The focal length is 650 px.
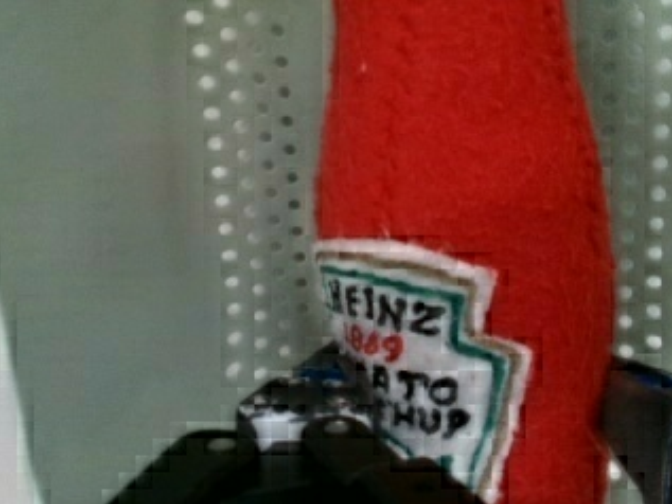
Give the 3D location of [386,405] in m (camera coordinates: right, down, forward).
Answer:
(0.011, 0.032, 0.138)

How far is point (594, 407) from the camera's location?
5.80 inches

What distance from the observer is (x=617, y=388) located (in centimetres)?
14.4

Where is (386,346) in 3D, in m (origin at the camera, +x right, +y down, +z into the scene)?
(0.011, 0.019, 0.135)

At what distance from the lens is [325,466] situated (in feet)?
0.325

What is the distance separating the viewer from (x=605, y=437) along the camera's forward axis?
0.151m

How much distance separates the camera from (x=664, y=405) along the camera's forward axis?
12.4 centimetres

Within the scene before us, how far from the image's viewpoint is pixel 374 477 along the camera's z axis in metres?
0.087

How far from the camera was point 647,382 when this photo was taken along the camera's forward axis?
0.438 feet

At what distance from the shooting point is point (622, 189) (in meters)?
0.182

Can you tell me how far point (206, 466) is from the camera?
0.098m
